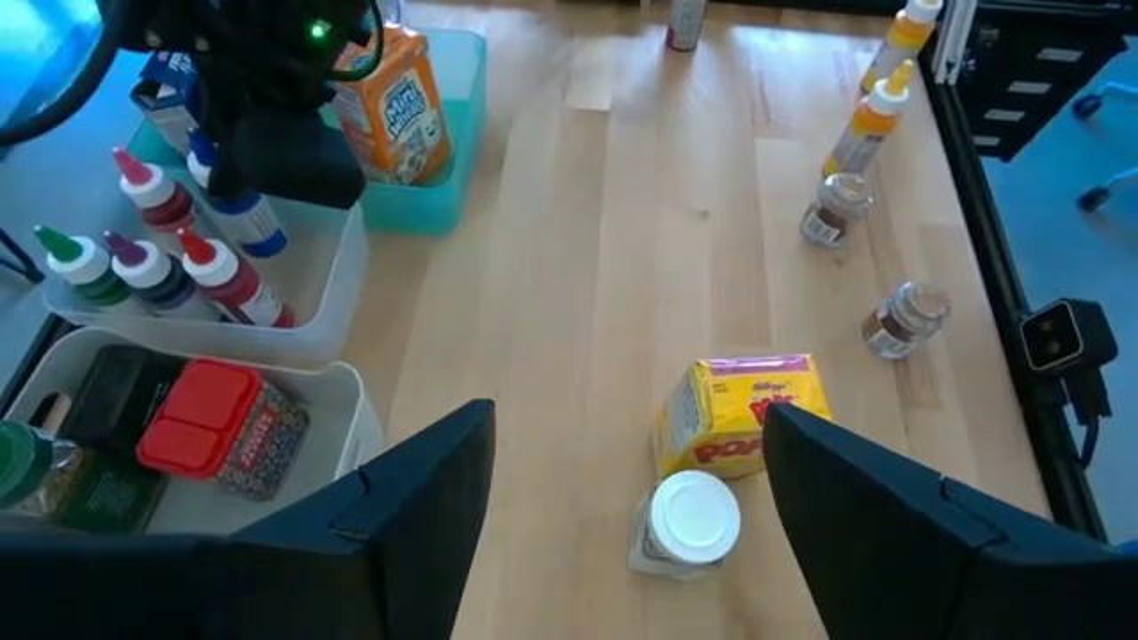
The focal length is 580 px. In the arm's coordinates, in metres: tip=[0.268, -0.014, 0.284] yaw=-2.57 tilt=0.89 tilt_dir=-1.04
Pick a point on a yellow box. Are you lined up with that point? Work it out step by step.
Yellow box: at (708, 424)
Going straight down, the gripper lands at: (568, 593)
Gap right in the image ≈ 0.066 m
Gap up in the image ≈ 0.067 m
Image right, in the arm's axes = (cos(yaw), sin(yaw)) = (cos(-2.57), sin(-2.57)) = (-0.841, -0.541)
Image up, in the arm's axes = (-sin(yaw), cos(yaw)) = (0.541, -0.841)
Move = gap right * image right + gap up * image up = 0.066 * (-0.841, -0.541) + 0.067 * (0.541, -0.841) = (-0.019, -0.092) m
New position = tip + move = (0.268, -0.014) + (-0.019, -0.092) = (0.249, -0.106) m
Length of the move = sqrt((-0.019)^2 + (-0.092)^2) = 0.094 m
Lined up (within 0.02 m)? 0.094 >= 0.02, so no
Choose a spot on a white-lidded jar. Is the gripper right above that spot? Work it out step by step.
White-lidded jar: at (689, 521)
Going straight down, the gripper lands at: (568, 593)
Gap right in the image ≈ 0.055 m
Gap up in the image ≈ 0.022 m
Image right, in the arm's axes = (cos(yaw), sin(yaw)) = (cos(-2.57), sin(-2.57)) = (-0.841, -0.541)
Image up, in the arm's axes = (-sin(yaw), cos(yaw)) = (0.541, -0.841)
Move = gap right * image right + gap up * image up = 0.055 * (-0.841, -0.541) + 0.022 * (0.541, -0.841) = (-0.034, -0.048) m
New position = tip + move = (0.268, -0.014) + (-0.034, -0.048) = (0.234, -0.062) m
Length of the move = sqrt((-0.034)^2 + (-0.048)^2) = 0.059 m
Lined up (within 0.02 m)? 0.059 >= 0.02, so no
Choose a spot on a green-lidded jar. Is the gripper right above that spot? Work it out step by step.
Green-lidded jar: at (73, 488)
Going straight down, the gripper lands at: (568, 593)
Gap right in the image ≈ -0.271 m
Gap up in the image ≈ 0.042 m
Image right, in the arm's axes = (cos(yaw), sin(yaw)) = (cos(-2.57), sin(-2.57)) = (-0.841, -0.541)
Image up, in the arm's axes = (-sin(yaw), cos(yaw)) = (0.541, -0.841)
Move = gap right * image right + gap up * image up = -0.271 * (-0.841, -0.541) + 0.042 * (0.541, -0.841) = (0.251, 0.111) m
New position = tip + move = (0.268, -0.014) + (0.251, 0.111) = (0.519, 0.097) m
Length of the move = sqrt(0.251^2 + 0.111^2) = 0.274 m
Lined up (within 0.02 m)? 0.274 >= 0.02, so no
